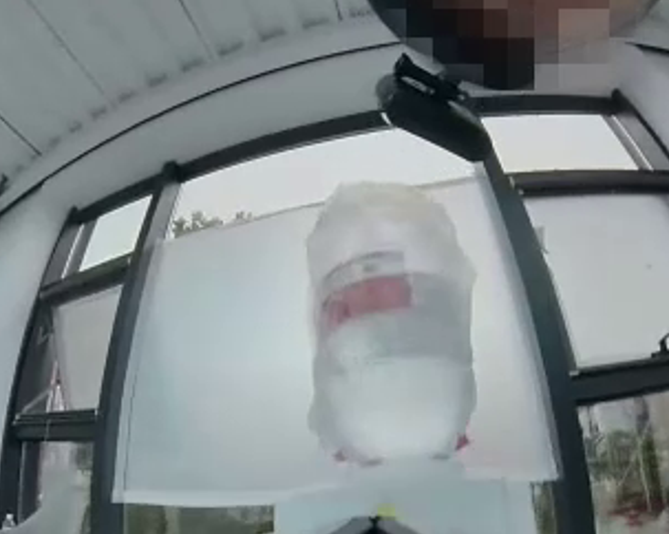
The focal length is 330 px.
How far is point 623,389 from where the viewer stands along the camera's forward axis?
2.494ft

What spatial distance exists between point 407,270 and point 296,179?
1.36 m

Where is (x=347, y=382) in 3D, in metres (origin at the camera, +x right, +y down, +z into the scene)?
(0.017, 0.156, 0.431)

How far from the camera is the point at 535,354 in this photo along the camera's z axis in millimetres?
897

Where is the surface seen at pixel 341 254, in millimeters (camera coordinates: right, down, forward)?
(10, -20, 538)

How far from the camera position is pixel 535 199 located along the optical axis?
4.055 ft

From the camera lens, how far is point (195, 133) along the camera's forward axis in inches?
74.96

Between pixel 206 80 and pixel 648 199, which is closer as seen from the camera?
pixel 648 199

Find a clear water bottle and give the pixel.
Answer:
(387, 351)

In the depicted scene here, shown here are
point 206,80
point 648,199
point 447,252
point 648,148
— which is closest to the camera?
point 447,252

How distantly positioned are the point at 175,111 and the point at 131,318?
1159mm

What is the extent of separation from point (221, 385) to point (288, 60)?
1.57 meters

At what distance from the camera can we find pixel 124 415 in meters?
1.21

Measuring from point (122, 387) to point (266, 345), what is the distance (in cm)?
69.7

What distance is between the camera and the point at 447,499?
275 millimetres

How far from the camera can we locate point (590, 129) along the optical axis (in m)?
1.49

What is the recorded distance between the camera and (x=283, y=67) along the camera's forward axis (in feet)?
5.57

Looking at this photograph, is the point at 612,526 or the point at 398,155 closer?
the point at 612,526
